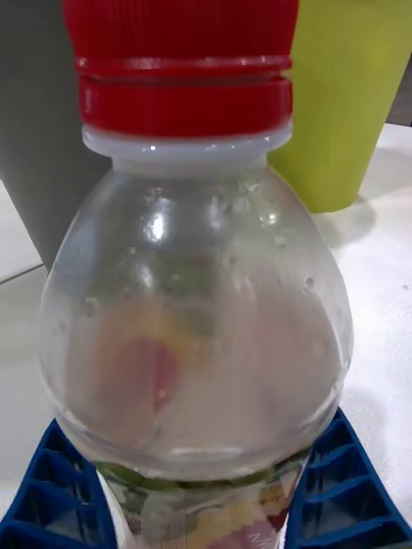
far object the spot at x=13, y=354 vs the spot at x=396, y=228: The spot at x=396, y=228
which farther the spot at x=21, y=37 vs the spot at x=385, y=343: The spot at x=385, y=343
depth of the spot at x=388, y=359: 25 cm
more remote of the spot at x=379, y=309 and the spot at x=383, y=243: The spot at x=383, y=243
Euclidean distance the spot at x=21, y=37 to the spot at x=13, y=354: 21 cm
